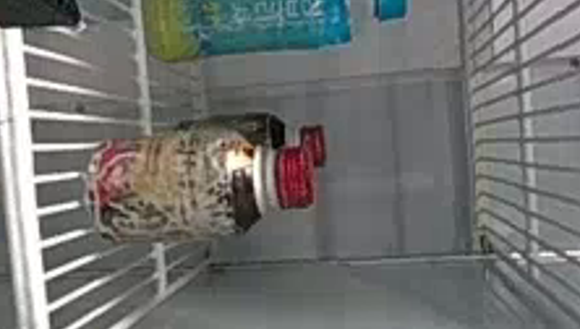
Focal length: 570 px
Determine whether the point at (x=24, y=231) is positioned farther from the camera than the point at (x=142, y=71). (yes/no) -> No.
Estimate the distance from the camera to the point at (x=343, y=139). Answer in millimetres. -> 603
Say the depth of the point at (x=19, y=283). Answer in millimetres. -> 277
Which is the more distant of the point at (x=547, y=280) and the point at (x=233, y=241)? -> point at (x=233, y=241)
In this picture, how far from the camera is the point at (x=419, y=285)? Answer in millimetres. -> 468
How distant is the point at (x=19, y=283) from the point at (x=547, y=280)? Answer in millimetres. -> 349
